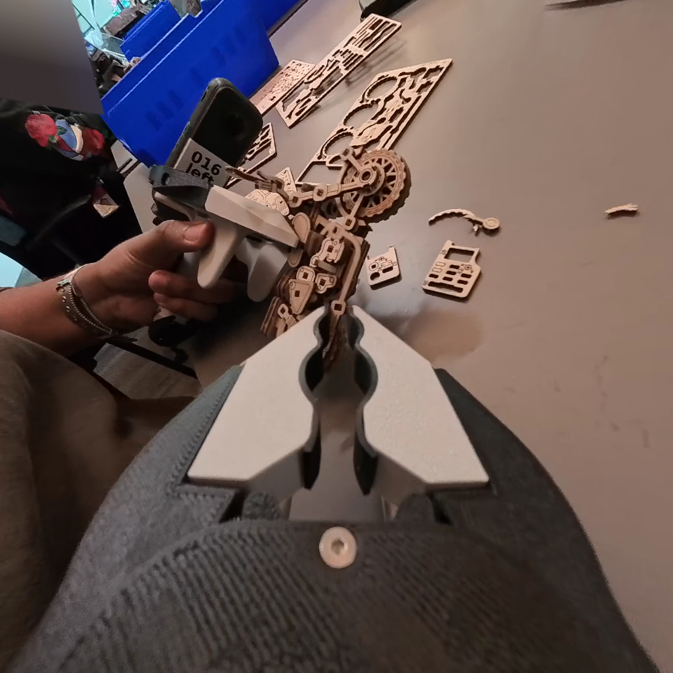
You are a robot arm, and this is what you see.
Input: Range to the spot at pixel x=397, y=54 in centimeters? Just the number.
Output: 34.6
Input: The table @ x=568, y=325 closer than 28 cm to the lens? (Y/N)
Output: Y
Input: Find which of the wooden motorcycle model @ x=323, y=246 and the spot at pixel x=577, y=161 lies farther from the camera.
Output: spot at pixel x=577, y=161
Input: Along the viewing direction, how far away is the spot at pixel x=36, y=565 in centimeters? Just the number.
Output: 14.0
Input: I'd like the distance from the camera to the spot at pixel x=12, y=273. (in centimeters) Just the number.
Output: 296.5
